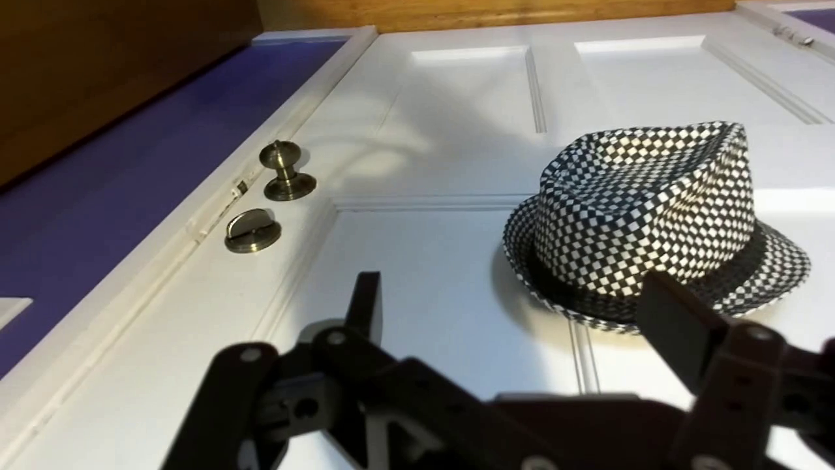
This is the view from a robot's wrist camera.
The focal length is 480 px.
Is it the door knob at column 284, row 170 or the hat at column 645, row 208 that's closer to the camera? the hat
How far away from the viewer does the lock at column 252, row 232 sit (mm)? 541 millimeters
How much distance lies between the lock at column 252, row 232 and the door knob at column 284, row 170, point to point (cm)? 11 centimeters
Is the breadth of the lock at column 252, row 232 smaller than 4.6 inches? yep
